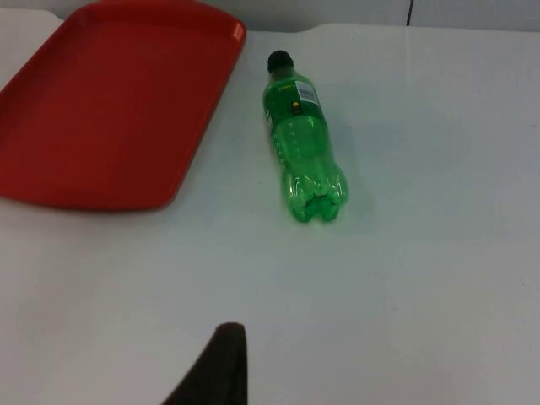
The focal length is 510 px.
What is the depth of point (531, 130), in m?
0.569
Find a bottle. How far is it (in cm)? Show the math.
Pixel: (314, 183)
Opposite edges: (274, 145), (327, 127)
Size in pixels = √((327 - 274)² + (145 - 127)²) = 56 px
Physical size ≈ 5.6 cm
Distance from the camera = focal length × physical size / size in pixels = 510 × 5.6 / 56 = 51.0 cm
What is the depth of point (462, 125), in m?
0.577
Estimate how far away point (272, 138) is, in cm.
52.1
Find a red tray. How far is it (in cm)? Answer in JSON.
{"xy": [105, 113], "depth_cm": 60.5}
